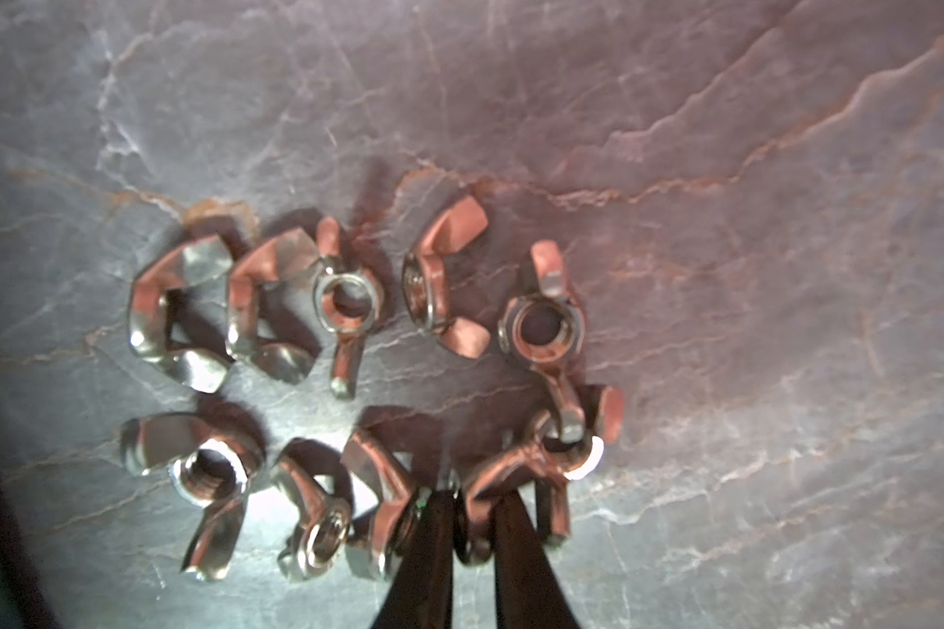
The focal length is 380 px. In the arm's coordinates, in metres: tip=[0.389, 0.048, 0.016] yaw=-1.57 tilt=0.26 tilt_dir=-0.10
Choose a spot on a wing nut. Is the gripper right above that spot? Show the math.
Wing nut: at (498, 474)
Spot straight below the gripper: (472, 514)
Gap right in the image ~ 0.006 m
Gap up in the image ~ 0.013 m
Image right, in the arm's axes = (cos(yaw), sin(yaw)) = (cos(-1.57), sin(-1.57)) = (0.001, -1.000)
Image up, in the arm's axes = (-sin(yaw), cos(yaw)) = (1.000, 0.001)
Move = gap right * image right + gap up * image up = 0.006 * (0.001, -1.000) + 0.013 * (1.000, 0.001) = (0.013, -0.006) m
Target = tip + move = (0.389, 0.048) + (0.013, -0.006) = (0.402, 0.042) m
Length of the move = sqrt(0.013**2 + (-0.006)**2) = 0.014 m
Lined up (within 0.02 m)? 0.014 < 0.02, so yes
